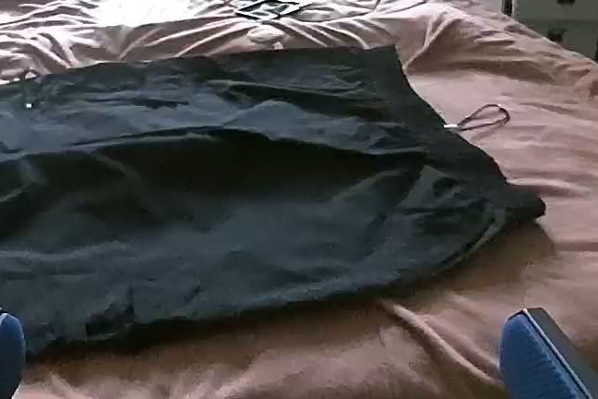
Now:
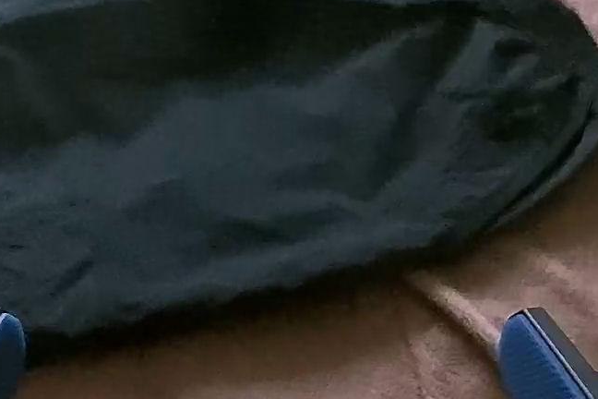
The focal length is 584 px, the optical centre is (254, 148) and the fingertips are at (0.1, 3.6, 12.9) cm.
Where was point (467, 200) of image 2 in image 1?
[413, 263]
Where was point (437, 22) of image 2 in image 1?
[401, 166]
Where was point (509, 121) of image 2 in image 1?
[440, 223]
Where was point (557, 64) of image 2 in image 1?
[473, 191]
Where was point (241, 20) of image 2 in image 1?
[276, 158]
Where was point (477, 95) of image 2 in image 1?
[422, 210]
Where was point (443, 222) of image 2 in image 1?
[397, 274]
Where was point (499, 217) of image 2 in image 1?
[431, 272]
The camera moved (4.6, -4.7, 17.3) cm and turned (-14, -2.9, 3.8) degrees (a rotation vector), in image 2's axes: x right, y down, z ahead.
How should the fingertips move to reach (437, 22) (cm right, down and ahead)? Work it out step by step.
Same point in image 1: (401, 166)
Lens distortion: too large to triangulate
Depth by eye ≈ 33.5 cm
Right of the camera ≈ 11.1 cm
Down from the camera ≈ -7.6 cm
Offset = (right, down, depth) − fingertips = (11.1, -7.6, 33.5) − (0.1, 3.6, 12.9) = (11.0, -11.2, 20.6) cm
Between the fingers? no
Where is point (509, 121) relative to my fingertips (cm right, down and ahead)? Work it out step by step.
Same point in image 1: (440, 223)
Lens distortion: too large to triangulate
Depth by eye ≈ 26.6 cm
Right of the camera ≈ 12.5 cm
Down from the camera ≈ -1.3 cm
Offset = (right, down, depth) − fingertips = (12.5, -1.3, 26.6) − (0.1, 3.6, 12.9) = (12.4, -4.9, 13.7) cm
Between the fingers? no
